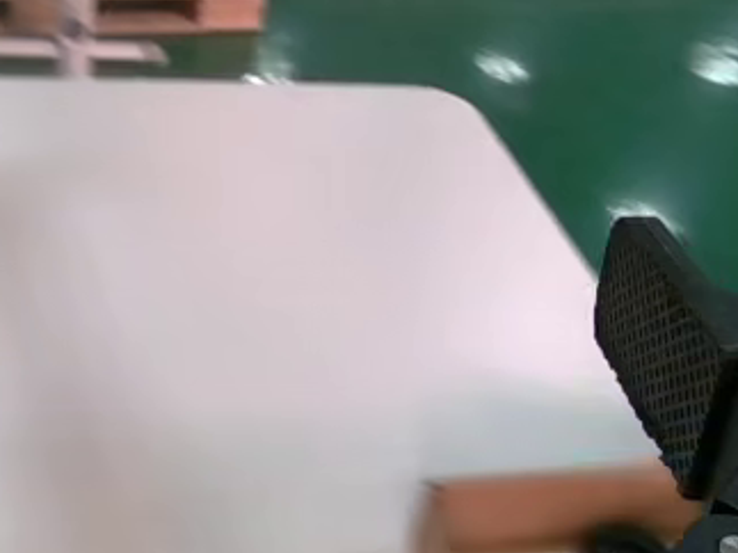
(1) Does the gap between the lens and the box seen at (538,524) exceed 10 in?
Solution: yes
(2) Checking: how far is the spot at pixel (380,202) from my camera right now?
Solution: Measured from the camera, the spot at pixel (380,202) is 0.802 m away.
